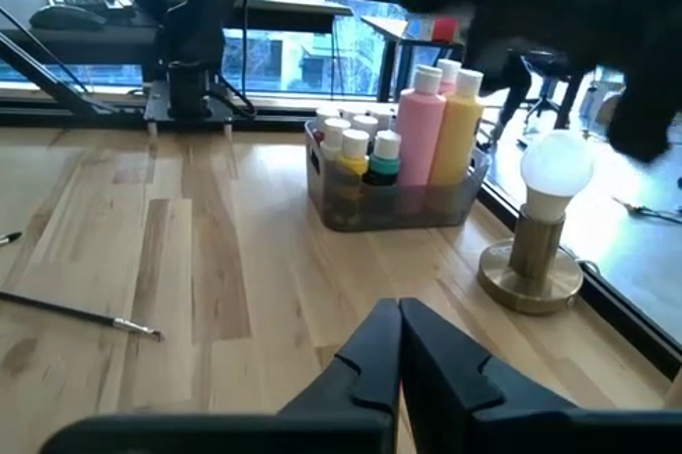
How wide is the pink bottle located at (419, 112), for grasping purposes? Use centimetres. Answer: 4.6 cm
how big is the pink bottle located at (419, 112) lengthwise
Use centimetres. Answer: 12.6 cm
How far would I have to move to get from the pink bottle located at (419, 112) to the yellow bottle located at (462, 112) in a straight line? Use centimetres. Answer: 4.8 cm
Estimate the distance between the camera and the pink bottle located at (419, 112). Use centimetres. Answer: 47.1 cm
